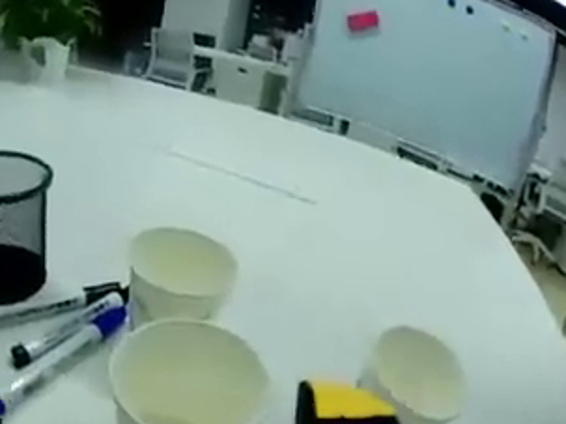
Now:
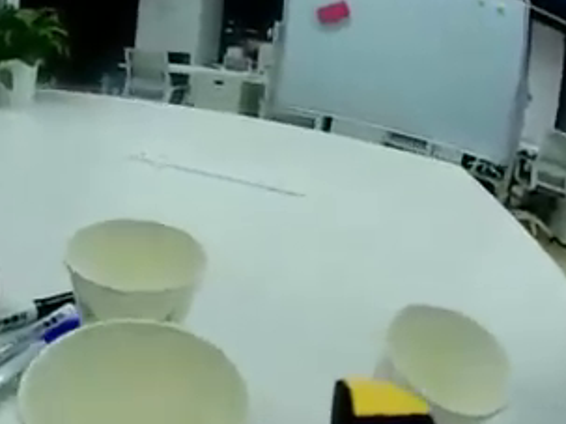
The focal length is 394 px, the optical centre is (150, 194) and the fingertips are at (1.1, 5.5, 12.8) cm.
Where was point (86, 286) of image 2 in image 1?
[142, 286]
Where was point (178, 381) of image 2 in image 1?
[214, 368]
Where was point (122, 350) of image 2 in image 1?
[177, 342]
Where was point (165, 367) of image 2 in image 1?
[206, 356]
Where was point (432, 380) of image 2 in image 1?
[405, 385]
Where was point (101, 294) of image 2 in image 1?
[155, 293]
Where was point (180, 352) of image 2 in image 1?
[218, 347]
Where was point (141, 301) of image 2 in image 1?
[188, 303]
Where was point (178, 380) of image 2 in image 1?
[214, 366]
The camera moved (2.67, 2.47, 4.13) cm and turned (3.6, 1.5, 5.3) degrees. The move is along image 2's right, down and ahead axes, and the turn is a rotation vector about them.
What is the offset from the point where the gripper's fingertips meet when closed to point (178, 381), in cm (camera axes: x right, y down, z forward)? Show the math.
In image 1: (214, 368)
Lens distortion: too large to triangulate
Estimated depth: about 14.4 cm
Right of the camera: about 1.1 cm
Down from the camera: about 7.5 cm
From the fingertips = (right, down, depth) - fingertips = (1.1, 7.5, 14.4) - (1.1, 5.5, 12.8) = (0.0, 2.0, 1.6) cm
Between the fingers? no
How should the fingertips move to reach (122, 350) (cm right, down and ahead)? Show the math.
In image 1: (177, 342)
Lens distortion: small
With the camera's turn undone = (177, 342) rotated by (-3.6, -1.5, -5.3) degrees = (182, 368)
Disparity in x = 182 - 122 = 60 px
Pixels from centre = 182 - 150 = 32 px
Depth = (focal length * move right - pixels from centre * move ahead) / disparity = (394 * 2.67 - 32 * 4.13) / 60 = (1051.98 - 132.16) / 60 = 919.82 / 60 = 15.3 cm
Right of the camera: about -1.2 cm
Down from the camera: about 6.4 cm
From the fingertips = (right, down, depth) - fingertips = (-1.2, 6.4, 15.3) - (1.1, 5.5, 12.8) = (-2.3, 0.9, 2.5) cm
Between the fingers? no
